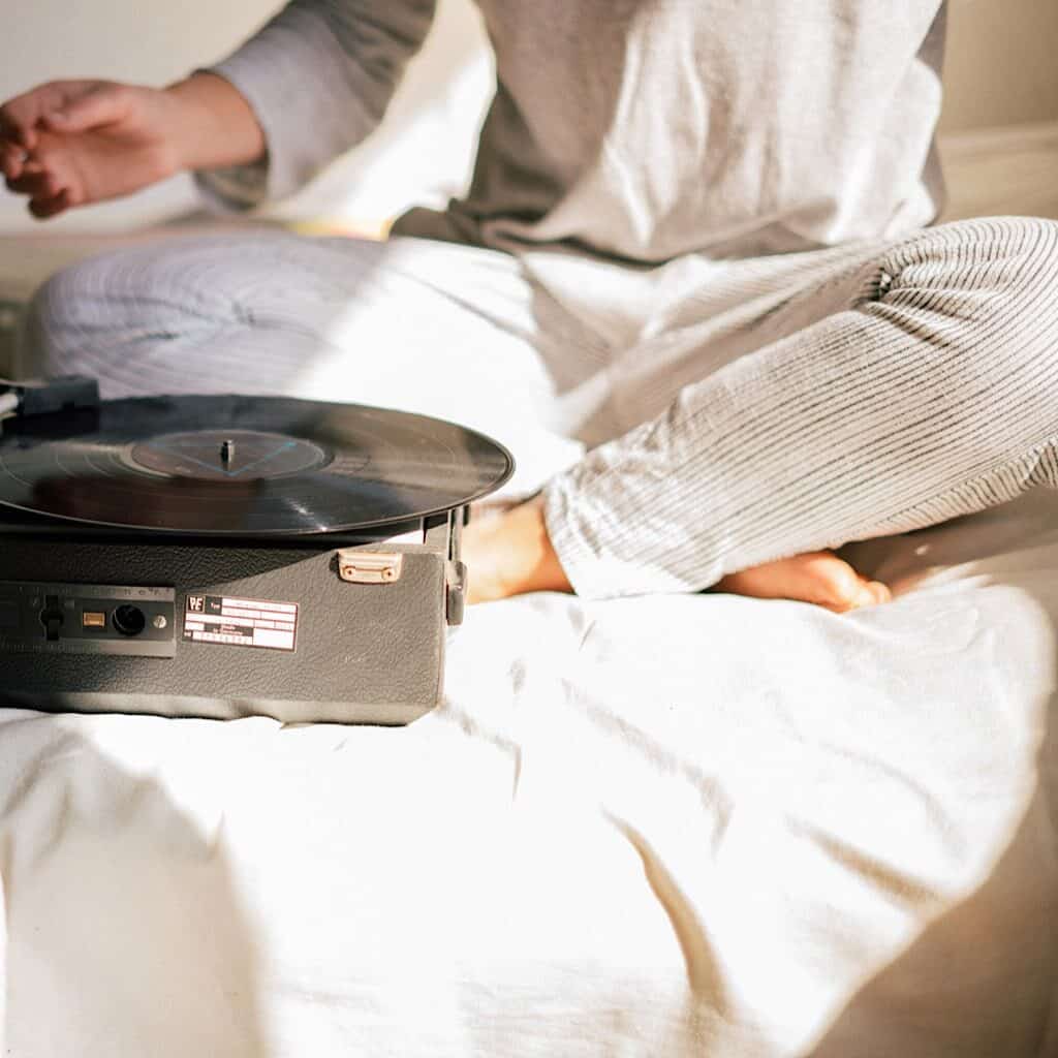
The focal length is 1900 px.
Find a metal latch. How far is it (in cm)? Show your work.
Position in the image: (369, 566)
Endpoints: (338, 565), (400, 567)
Size in the image = √((400 - 338)² + (567 - 565)²) = 62 px
Actual size ≈ 3.1 cm
Distance = focal length · actual size / size in the image = 1900 · 3.1 / 62 = 95.0 cm
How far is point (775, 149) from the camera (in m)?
1.259
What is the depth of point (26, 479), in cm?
95.6
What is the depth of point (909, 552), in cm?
112.3
